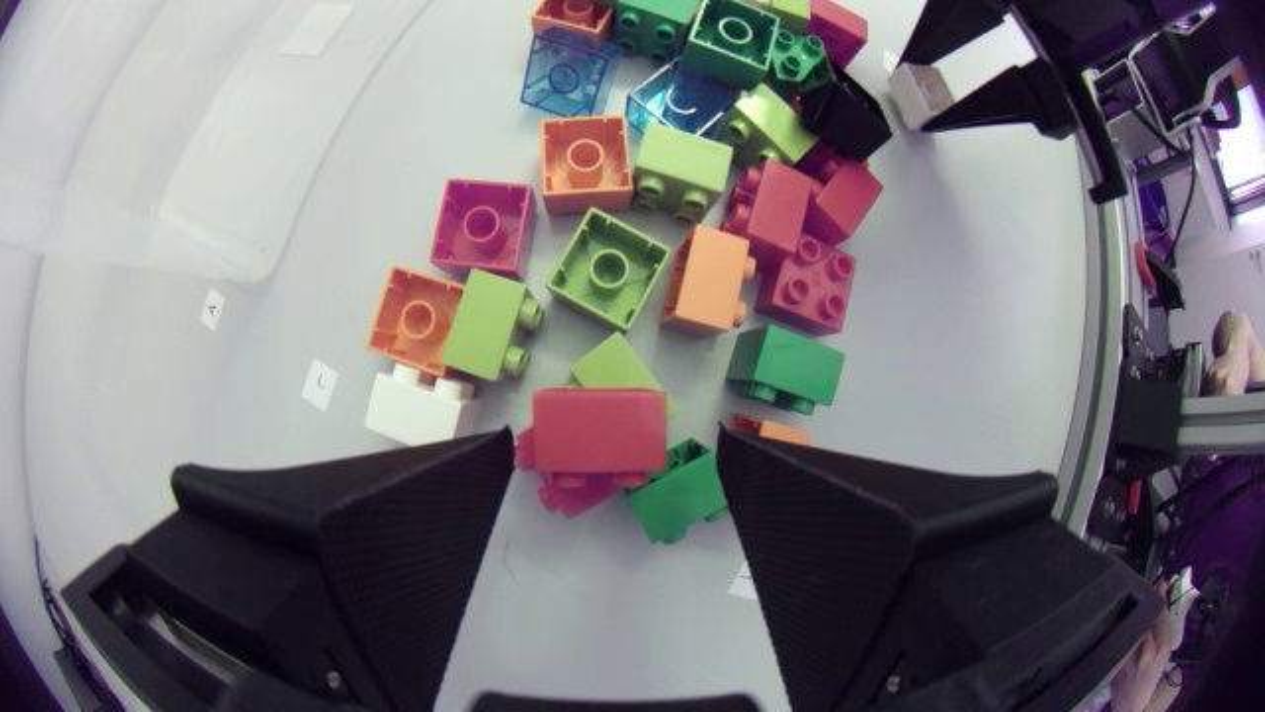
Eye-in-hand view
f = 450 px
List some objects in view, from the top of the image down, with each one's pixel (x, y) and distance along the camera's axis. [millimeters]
- green toy block: [657, 30], 155 mm
- pink toy block: [843, 32], 160 mm
- green toy block: [730, 42], 141 mm
- blue transparent toy block: [568, 74], 156 mm
- blue transparent toy block: [674, 95], 160 mm
- green toy block: [759, 127], 147 mm
- orange toy block: [584, 159], 158 mm
- green toy block: [678, 173], 143 mm
- red toy block: [767, 208], 144 mm
- red toy block: [487, 226], 154 mm
- orange toy block: [712, 266], 140 mm
- green toy block: [607, 269], 161 mm
- red toy block: [809, 291], 151 mm
- green toy block: [489, 315], 135 mm
- orange toy block: [414, 315], 145 mm
- green toy block: [613, 362], 135 mm
- green toy block: [783, 368], 138 mm
- green toy block: [688, 491], 132 mm

